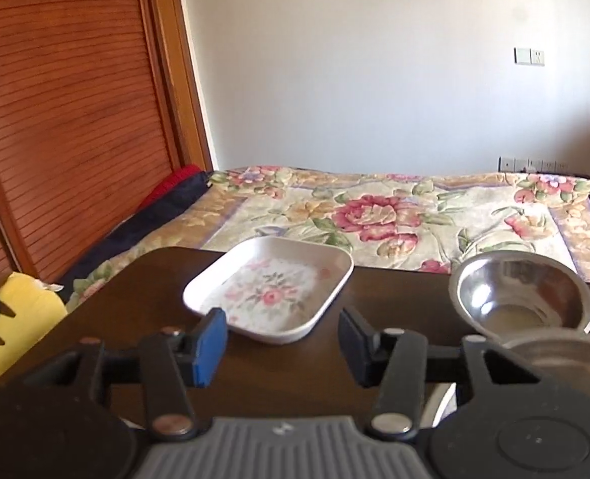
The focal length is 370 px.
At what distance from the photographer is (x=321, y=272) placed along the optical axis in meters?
0.411

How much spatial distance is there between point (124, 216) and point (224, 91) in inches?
54.68

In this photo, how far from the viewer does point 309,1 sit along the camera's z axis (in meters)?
1.757

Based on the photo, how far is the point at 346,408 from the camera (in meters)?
0.253

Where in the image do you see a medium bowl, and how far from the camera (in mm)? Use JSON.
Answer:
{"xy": [524, 301], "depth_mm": 293}

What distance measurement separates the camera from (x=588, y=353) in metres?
0.179

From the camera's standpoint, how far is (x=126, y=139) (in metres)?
1.087

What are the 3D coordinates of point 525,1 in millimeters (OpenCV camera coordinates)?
(1203, -1206, 1347)

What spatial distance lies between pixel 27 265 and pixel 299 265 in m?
0.767

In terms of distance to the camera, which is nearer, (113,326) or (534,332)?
(534,332)

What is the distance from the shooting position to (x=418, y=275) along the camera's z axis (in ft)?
1.250

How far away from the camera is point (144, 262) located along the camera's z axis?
0.490 meters

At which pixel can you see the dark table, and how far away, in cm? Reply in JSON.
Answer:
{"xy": [142, 301], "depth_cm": 40.7}

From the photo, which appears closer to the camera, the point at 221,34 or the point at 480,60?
the point at 480,60

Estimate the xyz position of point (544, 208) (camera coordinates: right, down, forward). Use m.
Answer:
(0.788, -0.091, 0.980)

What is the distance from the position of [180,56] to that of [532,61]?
203.6cm

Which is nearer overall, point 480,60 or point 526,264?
point 526,264

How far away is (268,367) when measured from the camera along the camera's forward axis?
0.986 feet

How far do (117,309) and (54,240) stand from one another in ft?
2.123
